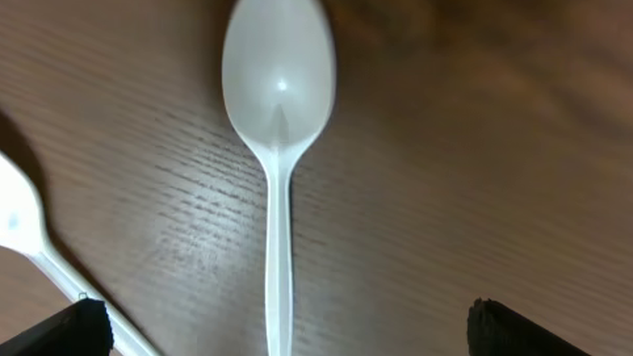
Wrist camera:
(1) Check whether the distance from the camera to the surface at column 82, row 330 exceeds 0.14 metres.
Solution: no
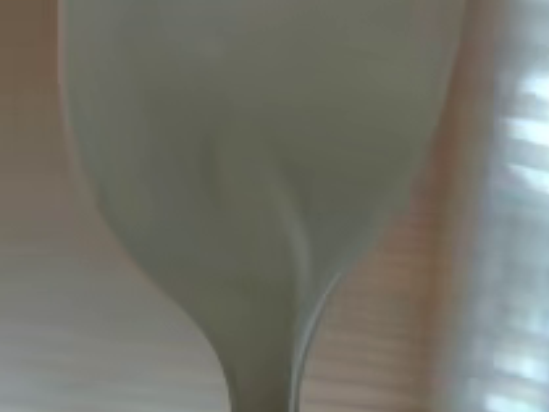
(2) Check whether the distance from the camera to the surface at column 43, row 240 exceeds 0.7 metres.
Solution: no
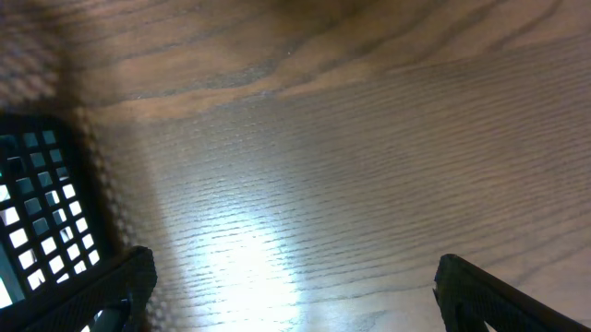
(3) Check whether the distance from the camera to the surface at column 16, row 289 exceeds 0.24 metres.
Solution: no
